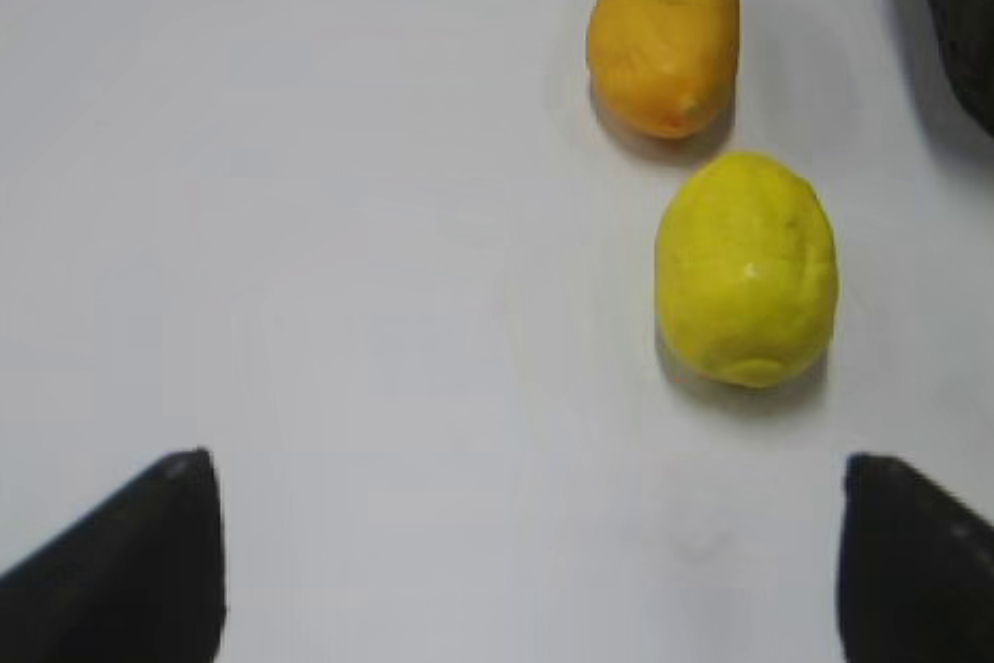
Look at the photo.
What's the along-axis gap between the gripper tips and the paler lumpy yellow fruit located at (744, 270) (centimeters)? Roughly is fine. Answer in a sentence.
Ignoring sideways offset, the paler lumpy yellow fruit located at (744, 270) is ahead of the fingertips along the gripper's axis by 17 cm.
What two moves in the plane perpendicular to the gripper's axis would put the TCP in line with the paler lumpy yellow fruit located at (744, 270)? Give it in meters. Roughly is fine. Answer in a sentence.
The in-plane displacement from the gripper axis to the paler lumpy yellow fruit located at (744, 270) amounts to 0.06 m right and 0.03 m down.
